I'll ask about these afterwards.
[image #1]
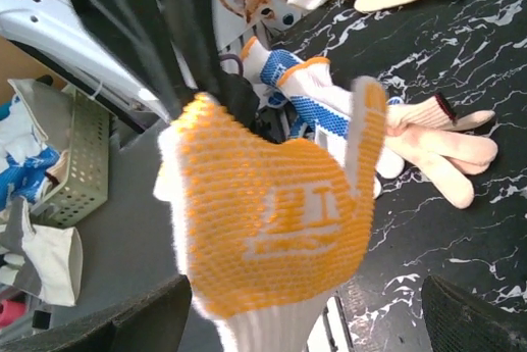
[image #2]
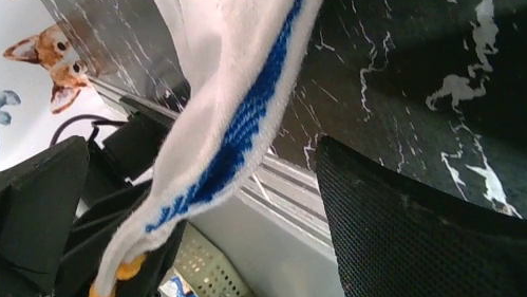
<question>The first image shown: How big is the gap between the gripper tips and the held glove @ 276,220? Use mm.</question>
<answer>Approximately 25 millimeters.</answer>
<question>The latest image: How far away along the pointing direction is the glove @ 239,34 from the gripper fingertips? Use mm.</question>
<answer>Approximately 12 millimeters.</answer>
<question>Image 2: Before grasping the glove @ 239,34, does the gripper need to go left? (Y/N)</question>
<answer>N.</answer>
